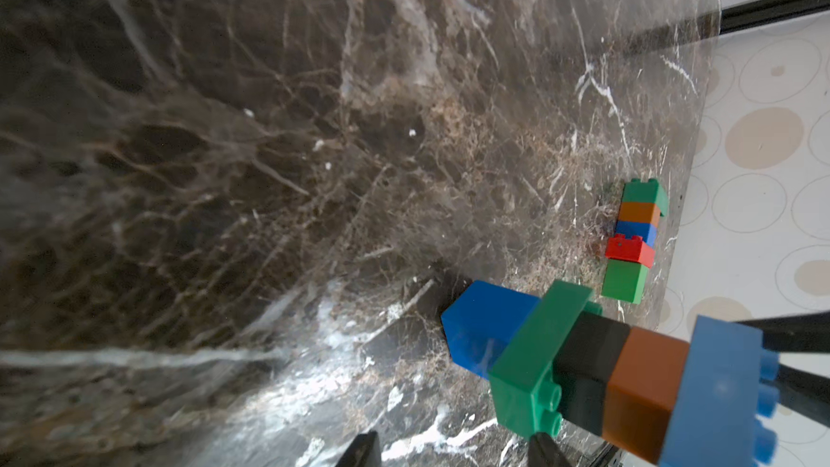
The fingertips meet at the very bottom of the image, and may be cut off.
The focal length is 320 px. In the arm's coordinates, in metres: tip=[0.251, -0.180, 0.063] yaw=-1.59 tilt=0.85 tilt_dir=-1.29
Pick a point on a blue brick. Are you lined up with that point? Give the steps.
Blue brick: pixel (715, 440)
Where the gripper would land if lowered vertically: (355, 378)
Offset right in the picture: about 0.047 m
Offset up in the picture: about 0.007 m (measured in the arm's xy plane; from this camera angle, the point appears below the landing spot)
Picture right, in the arm's axes = (cos(yaw), sin(yaw)) = (cos(-1.59), sin(-1.59)) = (-0.019, -1.000)
Picture up, in the arm's axes = (-sin(yaw), cos(yaw)) = (1.000, -0.019)
Move = offset right * picture right + offset up * picture up = 0.047 * (-0.019, -1.000) + 0.007 * (1.000, -0.019) = (0.006, -0.047) m
New position = tip + move = (0.251, -0.180) + (0.006, -0.047) = (0.257, -0.227) m
Distance to move = sqrt(0.006^2 + (-0.047)^2) = 0.047 m
Lined up (within 0.02 m)? 0.047 >= 0.02, so no
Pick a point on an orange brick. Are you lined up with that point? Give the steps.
Orange brick: pixel (643, 387)
Where the gripper would land if lowered vertically: (355, 378)
Offset right in the picture: about 0.055 m
Offset up in the picture: about 0.010 m (measured in the arm's xy plane; from this camera angle, the point appears below the landing spot)
Picture right, in the arm's axes = (cos(yaw), sin(yaw)) = (cos(-1.59), sin(-1.59)) = (-0.019, -1.000)
Picture up, in the arm's axes = (-sin(yaw), cos(yaw)) = (1.000, -0.019)
Move = offset right * picture right + offset up * picture up = 0.055 * (-0.019, -1.000) + 0.010 * (1.000, -0.019) = (0.009, -0.055) m
New position = tip + move = (0.251, -0.180) + (0.009, -0.055) = (0.260, -0.235) m
Distance to move = sqrt(0.009^2 + (-0.055)^2) = 0.056 m
Lined up (within 0.02 m)? 0.056 >= 0.02, so no
